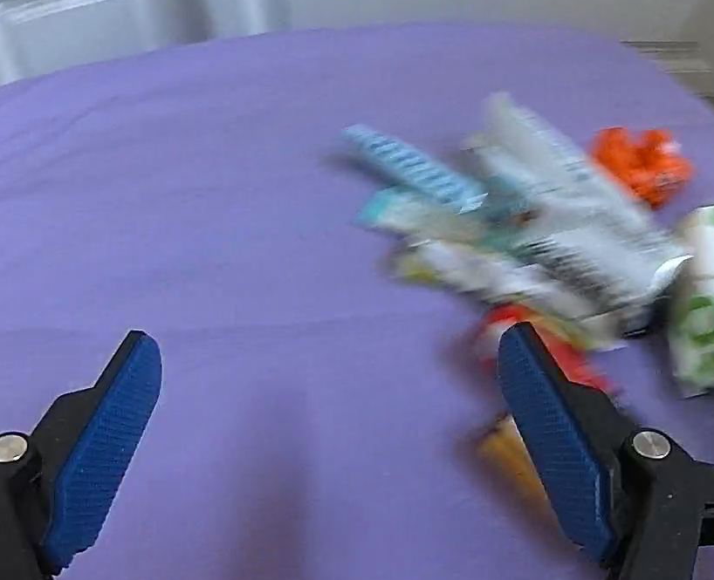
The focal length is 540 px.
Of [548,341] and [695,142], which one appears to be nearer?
[548,341]

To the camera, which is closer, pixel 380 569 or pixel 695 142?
pixel 380 569

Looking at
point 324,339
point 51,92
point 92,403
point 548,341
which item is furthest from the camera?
point 51,92

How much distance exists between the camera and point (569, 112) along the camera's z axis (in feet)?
0.969

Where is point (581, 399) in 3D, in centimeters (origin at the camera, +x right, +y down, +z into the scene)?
(4.1, 2.1, 9.0)

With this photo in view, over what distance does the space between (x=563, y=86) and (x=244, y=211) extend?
0.732ft

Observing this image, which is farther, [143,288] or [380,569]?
[143,288]

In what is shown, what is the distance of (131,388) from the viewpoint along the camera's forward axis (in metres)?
0.099

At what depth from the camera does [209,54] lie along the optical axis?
0.380 m

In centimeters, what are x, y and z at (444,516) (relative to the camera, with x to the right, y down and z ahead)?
(2.8, 7.2, 15.6)

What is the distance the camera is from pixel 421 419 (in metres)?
0.180

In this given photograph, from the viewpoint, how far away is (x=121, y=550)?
5.93 inches

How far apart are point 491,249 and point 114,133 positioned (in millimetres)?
260

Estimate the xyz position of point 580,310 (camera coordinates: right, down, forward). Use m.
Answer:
(0.080, 0.009, 0.179)

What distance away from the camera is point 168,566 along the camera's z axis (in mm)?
148

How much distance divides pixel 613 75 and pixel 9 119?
0.468 m

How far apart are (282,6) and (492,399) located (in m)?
0.530

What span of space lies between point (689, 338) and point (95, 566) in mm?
220

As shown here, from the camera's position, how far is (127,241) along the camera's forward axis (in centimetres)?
25.1

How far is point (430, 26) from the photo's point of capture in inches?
15.24

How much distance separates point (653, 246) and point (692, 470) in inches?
4.92

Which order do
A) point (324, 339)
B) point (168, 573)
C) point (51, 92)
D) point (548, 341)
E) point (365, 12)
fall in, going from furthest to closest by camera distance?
point (365, 12), point (51, 92), point (324, 339), point (548, 341), point (168, 573)

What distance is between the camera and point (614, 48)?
0.361m
